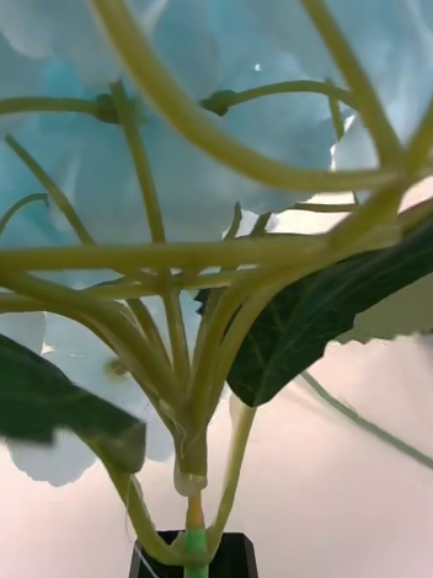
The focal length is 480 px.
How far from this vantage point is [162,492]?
314 millimetres

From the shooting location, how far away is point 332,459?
368 millimetres

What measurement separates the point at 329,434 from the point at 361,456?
1.24 inches

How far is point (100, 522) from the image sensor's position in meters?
0.294

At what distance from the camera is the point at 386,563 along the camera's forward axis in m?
0.349

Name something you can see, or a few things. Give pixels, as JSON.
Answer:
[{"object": "blue flower", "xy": [212, 133]}]

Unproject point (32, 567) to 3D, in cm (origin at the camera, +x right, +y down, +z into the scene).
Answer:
(-10.8, 16.4, 27.1)

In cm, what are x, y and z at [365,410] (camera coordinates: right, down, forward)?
(12.3, 10.0, 39.7)

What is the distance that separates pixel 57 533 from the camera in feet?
0.929

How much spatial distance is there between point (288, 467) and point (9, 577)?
19.6 centimetres

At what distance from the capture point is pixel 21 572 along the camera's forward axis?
0.880 feet

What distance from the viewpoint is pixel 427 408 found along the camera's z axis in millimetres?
420

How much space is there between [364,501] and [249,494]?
0.096 m

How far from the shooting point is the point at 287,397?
0.376 meters

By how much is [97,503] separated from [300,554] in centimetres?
14.6
